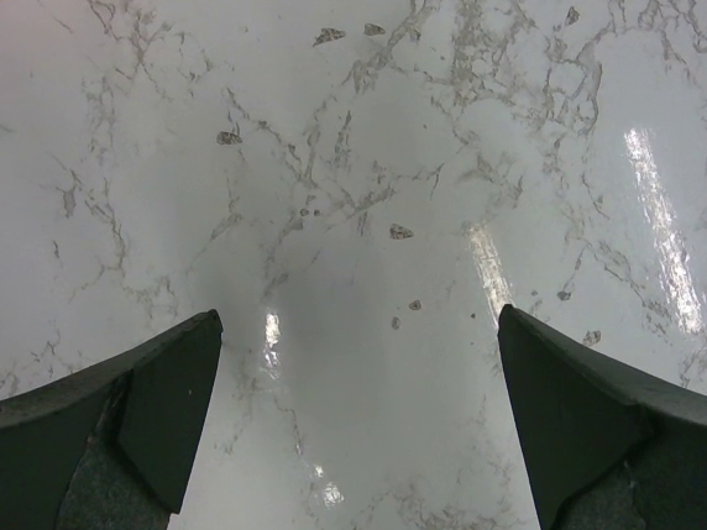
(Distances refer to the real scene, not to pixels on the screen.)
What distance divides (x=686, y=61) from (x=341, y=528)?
0.271 metres

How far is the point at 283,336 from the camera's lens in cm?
21.6

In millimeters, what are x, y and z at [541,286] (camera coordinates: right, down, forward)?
(87, 10, 223)

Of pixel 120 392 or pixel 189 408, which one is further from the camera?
pixel 189 408

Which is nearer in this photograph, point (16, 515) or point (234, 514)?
point (16, 515)

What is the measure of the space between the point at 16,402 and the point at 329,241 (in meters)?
0.145

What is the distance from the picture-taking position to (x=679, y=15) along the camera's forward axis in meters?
0.221

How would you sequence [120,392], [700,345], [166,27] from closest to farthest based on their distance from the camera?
[120,392], [166,27], [700,345]

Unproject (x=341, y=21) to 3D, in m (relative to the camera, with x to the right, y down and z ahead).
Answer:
(-0.005, -0.107, 0.211)

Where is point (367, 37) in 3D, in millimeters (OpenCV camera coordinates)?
(6, -100, 212)

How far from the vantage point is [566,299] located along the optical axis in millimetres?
224

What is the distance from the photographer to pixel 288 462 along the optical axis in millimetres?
219

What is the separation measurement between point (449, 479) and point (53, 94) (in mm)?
244

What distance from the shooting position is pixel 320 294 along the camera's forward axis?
21.6cm

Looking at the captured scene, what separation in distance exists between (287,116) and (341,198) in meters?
0.043

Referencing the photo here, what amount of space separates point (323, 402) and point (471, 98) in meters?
0.153

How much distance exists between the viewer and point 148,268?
211mm

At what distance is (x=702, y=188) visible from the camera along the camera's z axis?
0.226 m

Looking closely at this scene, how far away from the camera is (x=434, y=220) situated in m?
0.218

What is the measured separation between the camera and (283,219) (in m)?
0.214

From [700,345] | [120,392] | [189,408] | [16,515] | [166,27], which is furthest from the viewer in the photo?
[700,345]

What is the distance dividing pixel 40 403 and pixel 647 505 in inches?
3.83

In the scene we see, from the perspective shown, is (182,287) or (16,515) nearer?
(16,515)
